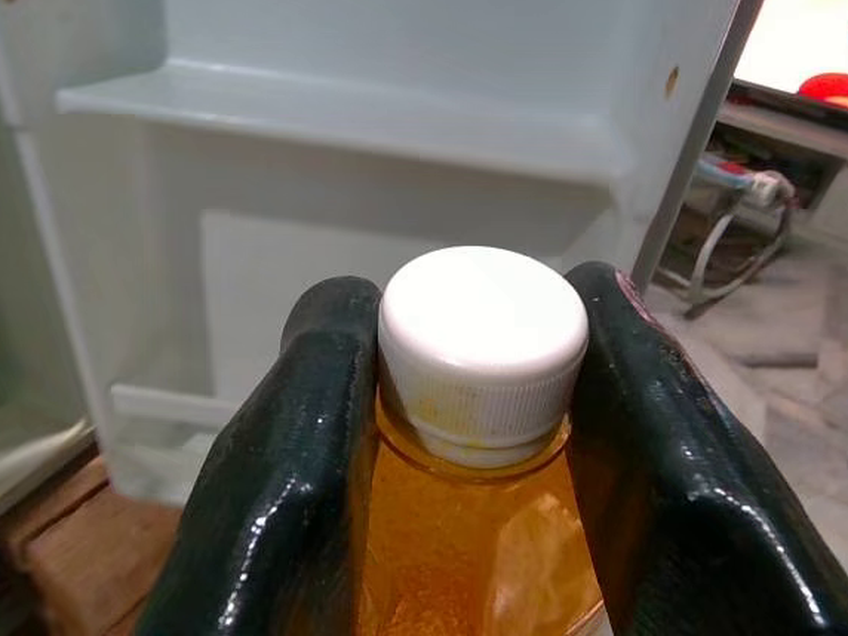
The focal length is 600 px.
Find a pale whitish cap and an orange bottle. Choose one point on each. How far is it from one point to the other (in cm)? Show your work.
Pale whitish cap: pixel (484, 328), depth ≈ 7.4 cm
Orange bottle: pixel (476, 550), depth ≈ 8.8 cm
Difference in the image plane ≈ 3.4 cm
Depth difference = 8.8 - 7.4 = 1.4 cm
Total distance = √(difference in the image plane² + depth difference²) = √(3.4² + 1.4²) = 3.7 cm
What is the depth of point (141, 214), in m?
0.41
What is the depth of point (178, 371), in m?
0.50
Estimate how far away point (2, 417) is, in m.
0.59
